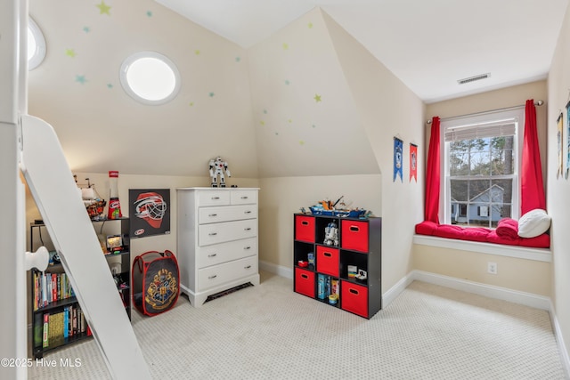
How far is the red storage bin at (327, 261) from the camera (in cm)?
271.5
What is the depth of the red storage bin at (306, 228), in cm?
291.0
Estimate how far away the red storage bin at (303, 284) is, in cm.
289.6
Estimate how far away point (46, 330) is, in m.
1.889
